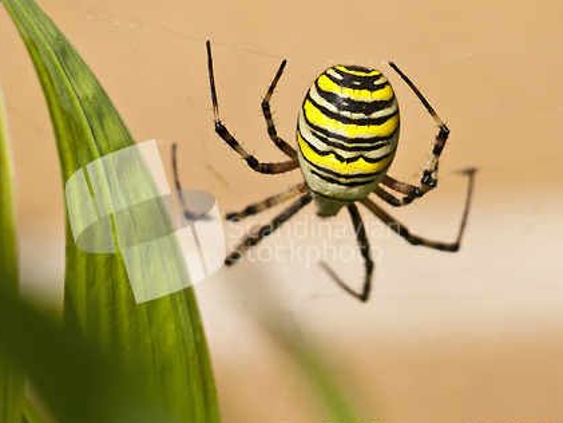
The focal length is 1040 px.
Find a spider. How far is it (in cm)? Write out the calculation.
Pixel: (343, 159)
Edges: (211, 98), (466, 216)
Apparent size = √((466 − 211)² + (216 − 98)²) = 281 px
True size ≈ 2.3 cm
Depth = focal length × true size ÷ apparent size = 1040 × 2.3 ÷ 281 = 8.5 cm
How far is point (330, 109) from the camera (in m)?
0.08
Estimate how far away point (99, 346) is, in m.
0.06
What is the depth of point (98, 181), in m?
0.06
